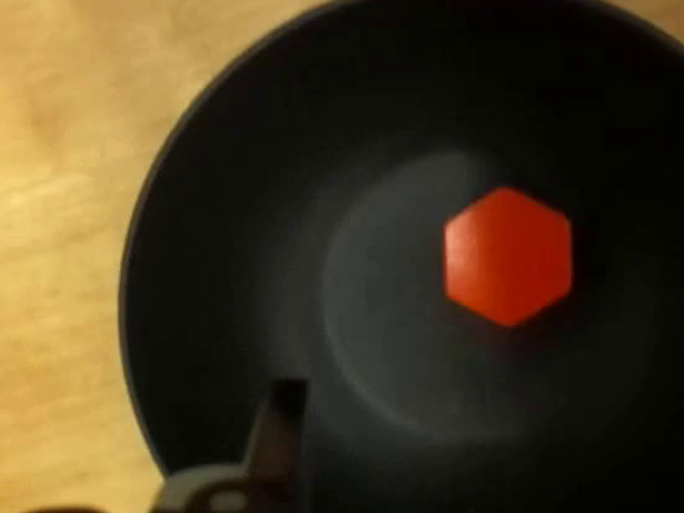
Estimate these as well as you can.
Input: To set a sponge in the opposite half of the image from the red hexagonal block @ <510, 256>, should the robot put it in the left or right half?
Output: left
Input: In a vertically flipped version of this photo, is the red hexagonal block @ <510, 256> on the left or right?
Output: right
